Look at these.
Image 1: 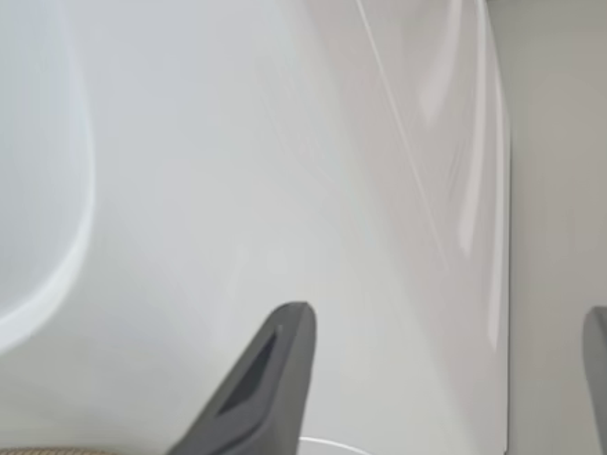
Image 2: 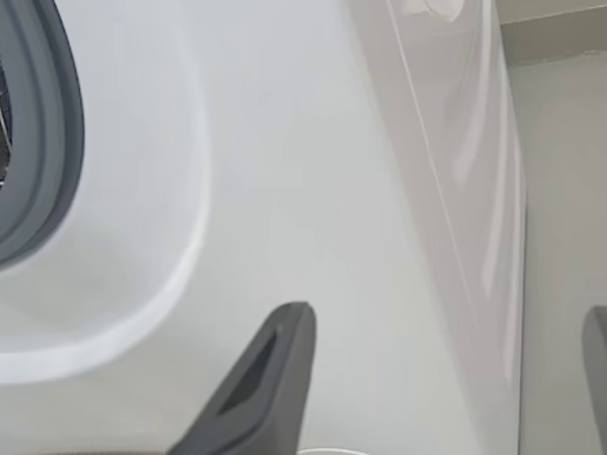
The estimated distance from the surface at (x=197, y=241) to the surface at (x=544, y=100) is 70.5 cm.
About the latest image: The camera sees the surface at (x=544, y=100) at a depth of 91.0 cm.
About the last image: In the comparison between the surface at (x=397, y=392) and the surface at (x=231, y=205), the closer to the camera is the surface at (x=231, y=205).
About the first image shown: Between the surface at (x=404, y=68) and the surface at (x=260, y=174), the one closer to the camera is the surface at (x=260, y=174).
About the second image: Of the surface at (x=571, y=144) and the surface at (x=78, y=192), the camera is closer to the surface at (x=78, y=192).
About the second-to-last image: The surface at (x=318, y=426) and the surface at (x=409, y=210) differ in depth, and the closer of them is the surface at (x=409, y=210).
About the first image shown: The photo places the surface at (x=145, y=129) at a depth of 24.4 cm.
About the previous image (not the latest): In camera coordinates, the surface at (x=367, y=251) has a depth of 26.4 cm.
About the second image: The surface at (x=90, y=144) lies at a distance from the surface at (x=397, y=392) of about 20.7 cm.
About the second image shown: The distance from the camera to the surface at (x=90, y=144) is 34.6 cm.
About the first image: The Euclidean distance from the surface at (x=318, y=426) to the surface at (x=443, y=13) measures 24.0 cm.
